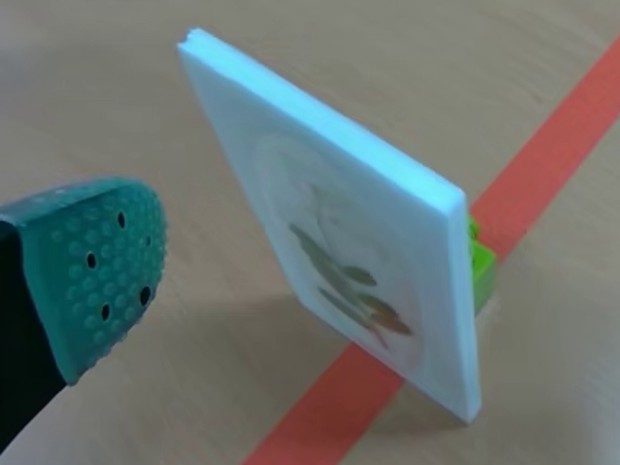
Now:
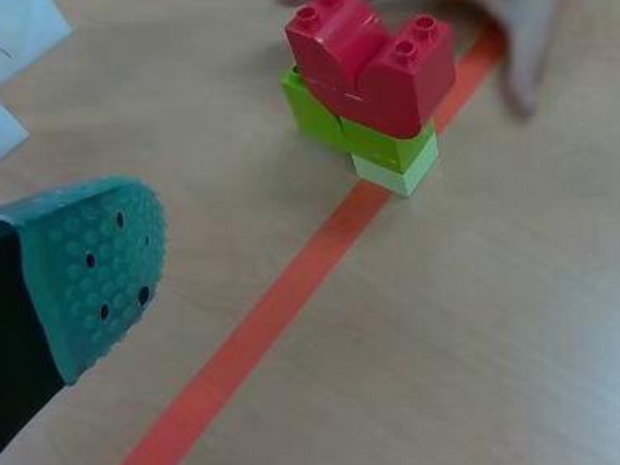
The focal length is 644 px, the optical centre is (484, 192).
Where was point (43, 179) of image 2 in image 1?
out of view
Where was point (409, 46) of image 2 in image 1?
moved
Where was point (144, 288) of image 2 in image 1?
on the gripper
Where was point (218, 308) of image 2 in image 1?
out of view
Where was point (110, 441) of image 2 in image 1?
out of view
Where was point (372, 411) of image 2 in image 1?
out of view
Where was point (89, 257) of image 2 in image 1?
on the gripper
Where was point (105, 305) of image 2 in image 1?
on the gripper
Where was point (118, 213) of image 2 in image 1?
on the gripper
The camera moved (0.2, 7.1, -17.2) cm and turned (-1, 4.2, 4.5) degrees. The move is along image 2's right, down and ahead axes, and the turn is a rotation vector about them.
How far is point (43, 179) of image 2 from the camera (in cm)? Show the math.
Match in image 1: out of view, so can't triangulate
Depth by eye ~ 34.8 cm
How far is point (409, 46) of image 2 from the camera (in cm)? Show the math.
Match in image 1: it moved, so can't triangulate
Depth by eye ~ 25.9 cm
